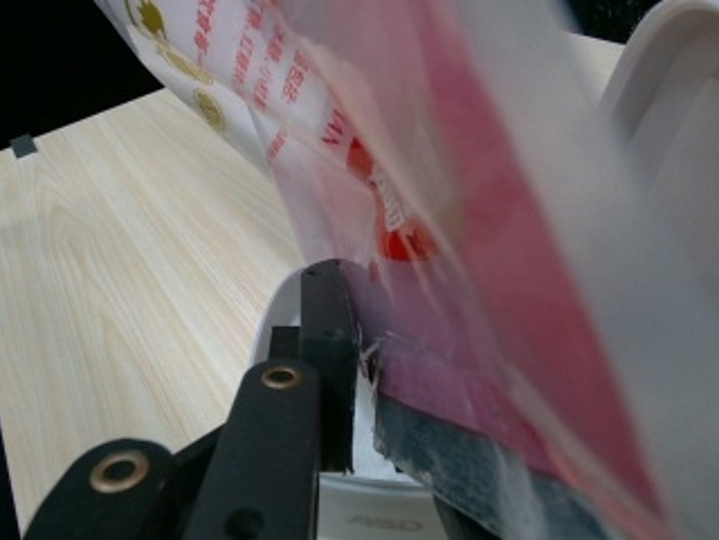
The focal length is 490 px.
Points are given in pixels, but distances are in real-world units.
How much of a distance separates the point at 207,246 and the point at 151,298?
0.175 ft

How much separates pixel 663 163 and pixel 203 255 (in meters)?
0.27

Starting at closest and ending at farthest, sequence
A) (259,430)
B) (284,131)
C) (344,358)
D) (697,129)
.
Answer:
(259,430), (344,358), (697,129), (284,131)

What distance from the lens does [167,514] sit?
0.06 meters

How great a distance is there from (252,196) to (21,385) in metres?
0.20

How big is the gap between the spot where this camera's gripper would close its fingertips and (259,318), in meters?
0.17

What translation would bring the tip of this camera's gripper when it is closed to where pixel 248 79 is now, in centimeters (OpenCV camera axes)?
(-2.8, -5.9, 1.9)

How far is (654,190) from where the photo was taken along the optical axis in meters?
0.12

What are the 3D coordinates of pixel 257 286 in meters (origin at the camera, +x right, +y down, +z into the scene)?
(-0.063, 0.010, 0.295)

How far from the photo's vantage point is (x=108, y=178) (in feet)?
1.31

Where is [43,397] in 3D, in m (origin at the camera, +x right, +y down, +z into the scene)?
(-0.170, 0.068, 0.246)

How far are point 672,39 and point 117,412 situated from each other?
25.7 centimetres

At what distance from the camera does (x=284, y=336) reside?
3.69 inches

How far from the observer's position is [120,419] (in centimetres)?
23.4

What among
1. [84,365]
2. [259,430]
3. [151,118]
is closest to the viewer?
[259,430]

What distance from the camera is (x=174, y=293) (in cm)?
29.6

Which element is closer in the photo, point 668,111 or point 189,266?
point 668,111

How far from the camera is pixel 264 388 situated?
0.230 feet

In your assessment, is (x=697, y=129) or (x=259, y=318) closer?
(x=697, y=129)

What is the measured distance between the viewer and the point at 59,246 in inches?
13.36

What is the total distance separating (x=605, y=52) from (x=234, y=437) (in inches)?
21.55

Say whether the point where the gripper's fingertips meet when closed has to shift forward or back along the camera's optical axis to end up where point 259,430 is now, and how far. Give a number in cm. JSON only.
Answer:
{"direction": "back", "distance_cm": 5.1}

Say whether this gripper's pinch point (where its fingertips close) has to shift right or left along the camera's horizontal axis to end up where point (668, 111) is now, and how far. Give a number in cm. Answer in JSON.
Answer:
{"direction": "right", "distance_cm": 6.8}

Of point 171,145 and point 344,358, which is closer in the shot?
point 344,358

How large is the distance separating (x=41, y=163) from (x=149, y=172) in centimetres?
12.5

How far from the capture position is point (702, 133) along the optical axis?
0.339 ft

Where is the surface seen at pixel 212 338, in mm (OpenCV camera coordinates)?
(-83, 39, 268)
